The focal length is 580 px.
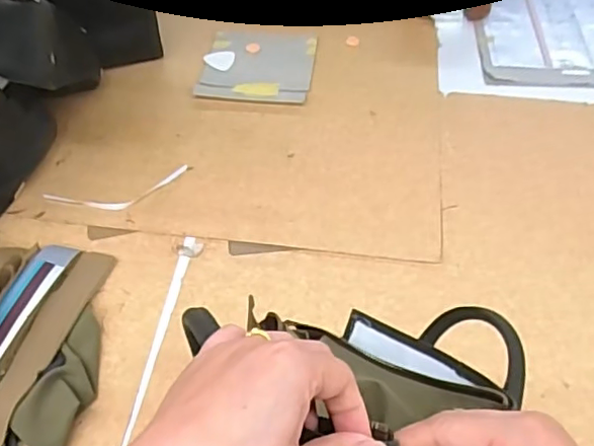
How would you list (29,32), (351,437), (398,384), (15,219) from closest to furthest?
(351,437)
(398,384)
(29,32)
(15,219)

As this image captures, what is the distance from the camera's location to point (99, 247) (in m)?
0.745

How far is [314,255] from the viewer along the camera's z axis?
0.738 m

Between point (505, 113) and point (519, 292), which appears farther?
point (505, 113)

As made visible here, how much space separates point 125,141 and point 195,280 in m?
0.277

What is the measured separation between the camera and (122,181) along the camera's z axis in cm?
81.3

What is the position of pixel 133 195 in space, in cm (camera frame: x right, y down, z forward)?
(-22.7, -3.9, 79.7)

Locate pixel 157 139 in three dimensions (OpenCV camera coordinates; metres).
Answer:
(-0.210, -0.126, 0.868)

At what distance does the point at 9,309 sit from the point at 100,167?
0.850 ft

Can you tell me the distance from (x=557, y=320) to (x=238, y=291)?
1.202 feet

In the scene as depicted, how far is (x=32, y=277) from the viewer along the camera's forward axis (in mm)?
678

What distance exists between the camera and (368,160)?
0.830 m

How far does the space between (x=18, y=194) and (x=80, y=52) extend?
22.7 cm

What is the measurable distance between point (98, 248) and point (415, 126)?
0.483 metres

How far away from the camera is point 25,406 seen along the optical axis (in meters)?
0.588

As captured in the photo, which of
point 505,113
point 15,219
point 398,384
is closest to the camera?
point 398,384

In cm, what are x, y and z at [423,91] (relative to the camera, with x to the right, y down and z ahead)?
(19.5, -20.2, 91.9)

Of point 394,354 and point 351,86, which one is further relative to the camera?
point 351,86

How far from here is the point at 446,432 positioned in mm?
275

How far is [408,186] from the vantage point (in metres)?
0.805

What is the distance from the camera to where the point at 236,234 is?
0.757 m

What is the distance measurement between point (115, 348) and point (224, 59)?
1.734 feet

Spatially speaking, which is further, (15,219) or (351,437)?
(15,219)
